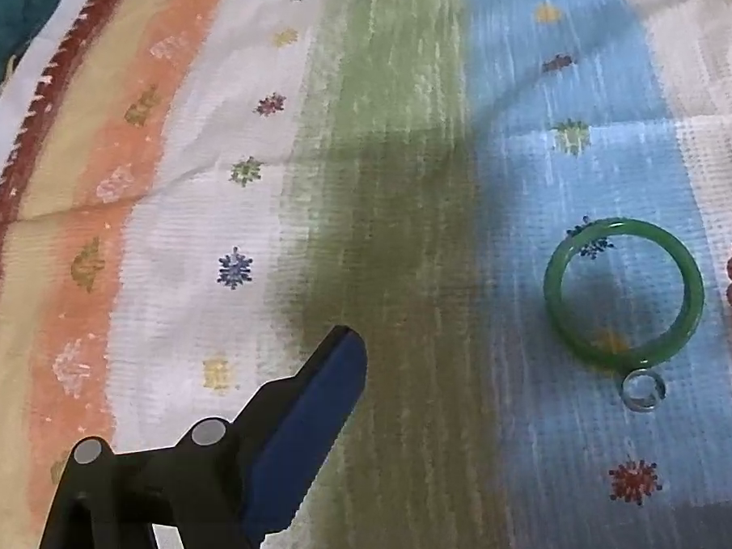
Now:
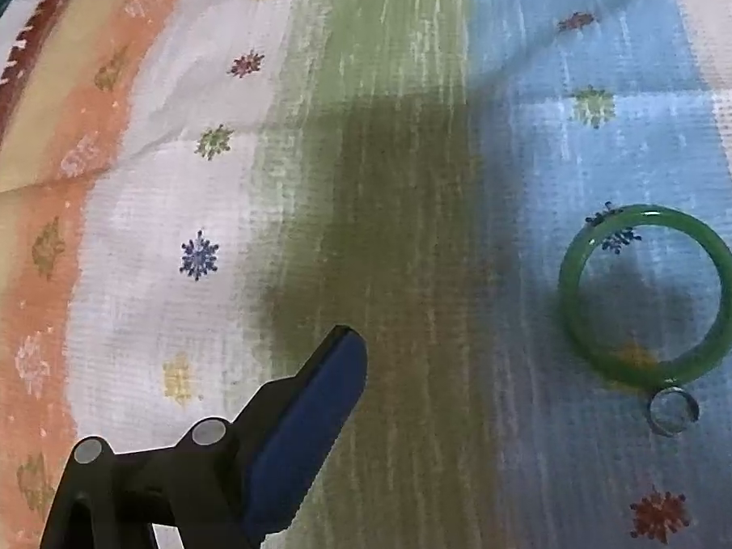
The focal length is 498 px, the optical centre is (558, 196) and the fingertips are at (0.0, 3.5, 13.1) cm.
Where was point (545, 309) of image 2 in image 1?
[534, 306]
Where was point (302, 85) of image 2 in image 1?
[322, 122]
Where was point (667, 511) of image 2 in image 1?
[642, 477]
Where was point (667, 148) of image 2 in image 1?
[636, 170]
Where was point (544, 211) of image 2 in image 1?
[532, 226]
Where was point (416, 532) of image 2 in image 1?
[425, 498]
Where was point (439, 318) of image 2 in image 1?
[445, 315]
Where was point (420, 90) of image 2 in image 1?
[425, 126]
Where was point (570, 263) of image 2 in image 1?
[554, 268]
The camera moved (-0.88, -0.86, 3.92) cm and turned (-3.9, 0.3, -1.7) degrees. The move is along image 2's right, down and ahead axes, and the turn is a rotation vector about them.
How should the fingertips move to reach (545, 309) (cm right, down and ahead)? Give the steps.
Same point in image 1: (534, 306)
Lens distortion: small
Without the rotation = (534, 306) rotated by (3.9, -0.3, 1.7) degrees = (529, 270)
Parallax in y = 270 - 309 = -39 px
Pixels from centre = 270 - 196 = 74 px
Depth = (focal length * move down - pixels from centre * move ahead) / parallax = (498 * (-0.86) - 74 * 3.92) / (-39) = (-428.28 - 290.08) / (-39) = -718.36 / (-39) = 18.4 cm
Right of the camera = (x - centre x) * depth / focal length = (545 - 558) * 18.4 / 498 = -0.5 cm
Down from the camera = (y - centre y) * depth / focal length = (309 - 196) * 18.4 / 498 = 4.2 cm
From the fingertips = (right, down, depth) - fingertips = (-0.5, 4.2, 18.4) - (0.0, 3.5, 13.1) = (-0.5, 0.7, 5.3) cm
Between the fingers? no
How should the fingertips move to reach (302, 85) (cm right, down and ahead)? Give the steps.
Same point in image 1: (322, 122)
Lens distortion: too large to triangulate
Depth ~ 22.7 cm
Right of the camera ~ -13.1 cm
Down from the camera ~ -5.7 cm
From the fingertips = (right, down, depth) - fingertips = (-13.1, -5.7, 22.7) - (0.0, 3.5, 13.1) = (-13.1, -9.2, 9.6) cm
Between the fingers? no
